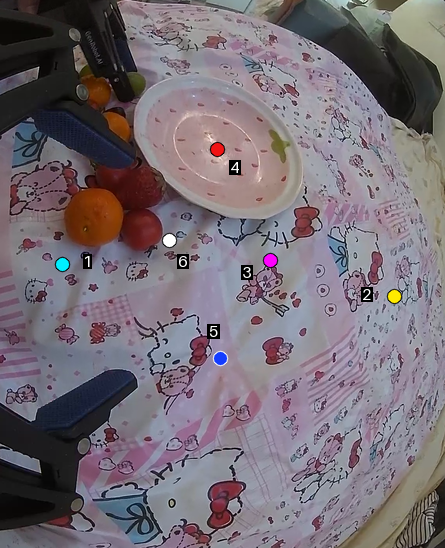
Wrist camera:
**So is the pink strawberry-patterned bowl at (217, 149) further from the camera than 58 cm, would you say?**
nope

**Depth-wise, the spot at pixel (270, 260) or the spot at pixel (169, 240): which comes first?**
the spot at pixel (169, 240)

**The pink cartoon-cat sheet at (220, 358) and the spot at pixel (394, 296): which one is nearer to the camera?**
the pink cartoon-cat sheet at (220, 358)

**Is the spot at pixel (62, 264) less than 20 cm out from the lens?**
yep

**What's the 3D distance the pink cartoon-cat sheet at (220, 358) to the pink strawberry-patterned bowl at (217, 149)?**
21.4 cm

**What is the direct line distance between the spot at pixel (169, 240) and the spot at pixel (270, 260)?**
9.9 cm

